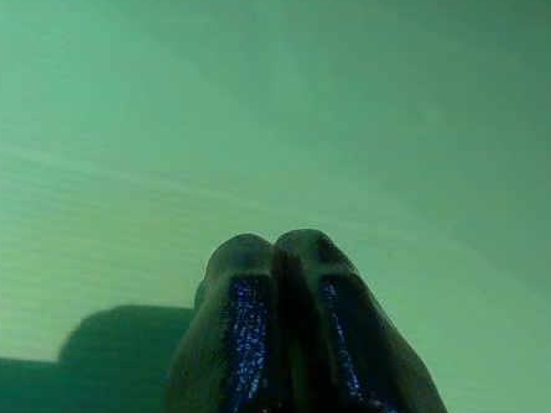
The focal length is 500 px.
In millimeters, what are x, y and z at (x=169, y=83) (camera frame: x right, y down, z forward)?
(-32, -36, 147)

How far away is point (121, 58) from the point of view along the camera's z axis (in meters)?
0.144

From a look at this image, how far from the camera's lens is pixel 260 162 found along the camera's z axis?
14.4 cm

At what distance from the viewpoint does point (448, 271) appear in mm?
151

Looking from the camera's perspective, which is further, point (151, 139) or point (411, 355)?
point (151, 139)

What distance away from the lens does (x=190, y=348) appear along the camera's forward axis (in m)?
0.065

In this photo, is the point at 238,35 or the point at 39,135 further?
the point at 238,35

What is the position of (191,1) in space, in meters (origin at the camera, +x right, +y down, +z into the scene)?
(-0.029, -0.071, 0.173)

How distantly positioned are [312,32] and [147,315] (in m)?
0.134

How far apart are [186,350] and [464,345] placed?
3.77 inches

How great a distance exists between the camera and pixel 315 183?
14.9cm

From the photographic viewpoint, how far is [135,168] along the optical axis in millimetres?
125

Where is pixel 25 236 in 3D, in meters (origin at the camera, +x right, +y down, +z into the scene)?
(-0.054, 0.006, 0.103)

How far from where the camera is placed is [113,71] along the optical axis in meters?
0.140

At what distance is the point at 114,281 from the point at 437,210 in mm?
107

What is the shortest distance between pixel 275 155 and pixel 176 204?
3.8cm

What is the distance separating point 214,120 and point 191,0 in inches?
2.18

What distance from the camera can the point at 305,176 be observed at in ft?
0.488

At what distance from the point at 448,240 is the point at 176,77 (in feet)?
0.321

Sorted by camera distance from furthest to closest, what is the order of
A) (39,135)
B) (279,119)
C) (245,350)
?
(279,119) → (39,135) → (245,350)

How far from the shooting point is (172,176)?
12.9cm

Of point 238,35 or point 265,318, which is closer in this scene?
point 265,318

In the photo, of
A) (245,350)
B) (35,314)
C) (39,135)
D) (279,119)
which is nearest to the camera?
(245,350)
